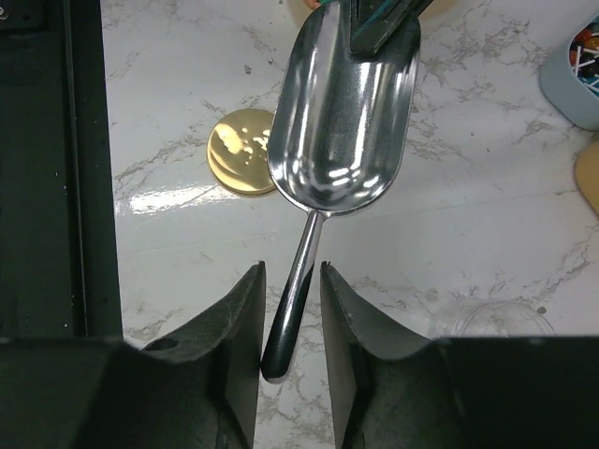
How far off is the bowl at column 558, row 86 from whoever took this picture in centimeters? Leave out the unit. 36.3
Range to pixel column 382, row 185 in centimeters? Leave out the unit. 16.7
Pixel column 387, row 255 vs pixel column 224, row 428: is the first one nearer the camera? No
Estimate the distance between the camera and pixel column 487, row 209. Measure in centimeters. Leave out the unit. 36.0
